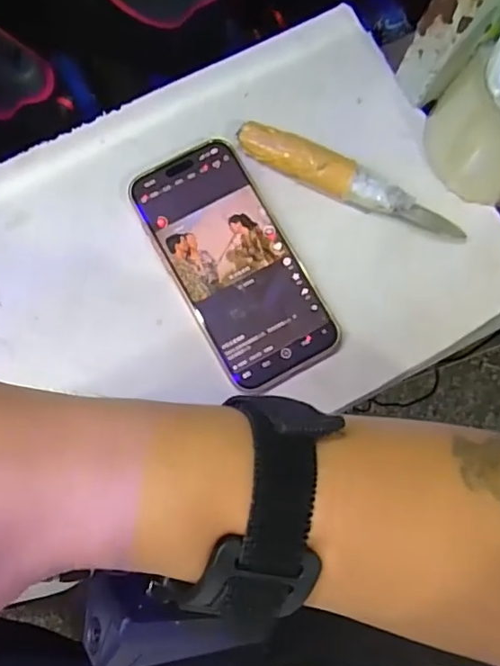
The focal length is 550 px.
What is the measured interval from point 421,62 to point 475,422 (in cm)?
97.2

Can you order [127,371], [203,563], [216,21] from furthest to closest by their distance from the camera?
[216,21], [127,371], [203,563]

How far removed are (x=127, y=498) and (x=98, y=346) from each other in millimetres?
235

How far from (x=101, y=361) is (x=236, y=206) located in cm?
13.7

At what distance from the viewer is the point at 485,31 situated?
0.364 meters

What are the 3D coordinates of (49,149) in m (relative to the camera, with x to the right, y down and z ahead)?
(-0.144, -0.130, 0.390)

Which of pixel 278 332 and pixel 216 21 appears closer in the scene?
pixel 278 332

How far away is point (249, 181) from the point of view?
0.381 metres

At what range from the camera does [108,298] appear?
37.1 cm

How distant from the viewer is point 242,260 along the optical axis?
1.207 ft

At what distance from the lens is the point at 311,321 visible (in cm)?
36.5

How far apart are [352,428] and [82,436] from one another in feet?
0.293

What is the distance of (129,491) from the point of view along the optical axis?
140 mm

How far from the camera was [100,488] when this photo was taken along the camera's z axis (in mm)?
139

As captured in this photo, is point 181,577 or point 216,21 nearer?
point 181,577

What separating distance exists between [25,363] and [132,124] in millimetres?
187

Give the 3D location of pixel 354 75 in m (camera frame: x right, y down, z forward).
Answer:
(0.075, -0.186, 0.416)

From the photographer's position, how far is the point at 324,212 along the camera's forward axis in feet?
1.306

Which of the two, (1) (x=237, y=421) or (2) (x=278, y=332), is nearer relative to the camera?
(1) (x=237, y=421)

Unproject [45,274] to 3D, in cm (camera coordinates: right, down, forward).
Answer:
(-14.0, -4.0, 37.0)

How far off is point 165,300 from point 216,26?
0.960ft

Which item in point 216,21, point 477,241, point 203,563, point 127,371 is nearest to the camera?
point 203,563

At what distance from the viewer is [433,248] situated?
396 mm
